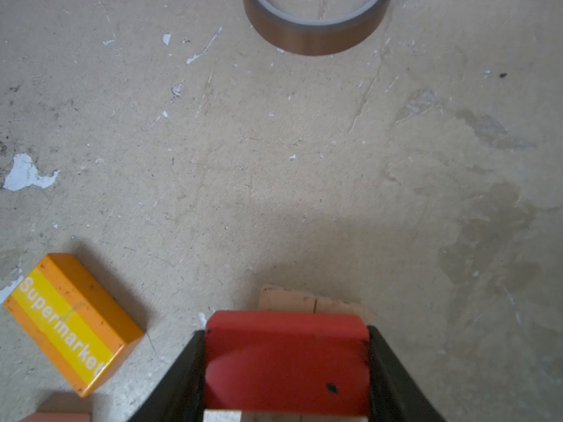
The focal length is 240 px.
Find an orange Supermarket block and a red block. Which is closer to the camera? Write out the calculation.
Orange Supermarket block: pixel (65, 311), depth ≈ 10.9 cm
Red block: pixel (284, 362), depth ≈ 8.4 cm
Compare the depths: 8.4 < 10.9
Closer to the camera: red block
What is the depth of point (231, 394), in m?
0.084
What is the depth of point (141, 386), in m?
0.116
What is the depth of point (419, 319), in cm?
11.6
